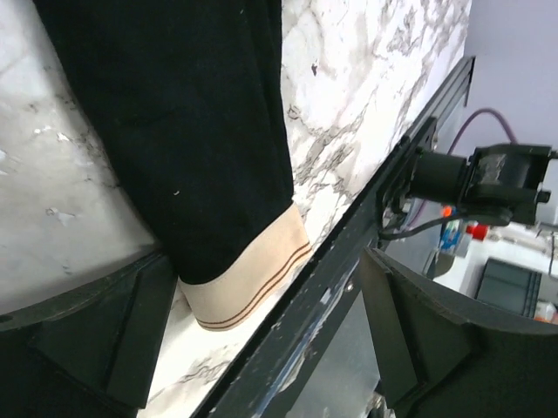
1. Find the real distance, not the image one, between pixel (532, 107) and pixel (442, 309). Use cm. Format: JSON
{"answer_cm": 67.1}
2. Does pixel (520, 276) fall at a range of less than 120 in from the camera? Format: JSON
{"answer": true}
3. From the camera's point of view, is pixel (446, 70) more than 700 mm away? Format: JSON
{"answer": false}
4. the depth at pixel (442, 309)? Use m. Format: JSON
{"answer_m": 0.080}
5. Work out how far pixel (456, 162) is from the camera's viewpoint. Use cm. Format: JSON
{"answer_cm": 40.2}
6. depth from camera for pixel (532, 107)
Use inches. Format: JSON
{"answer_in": 22.9}
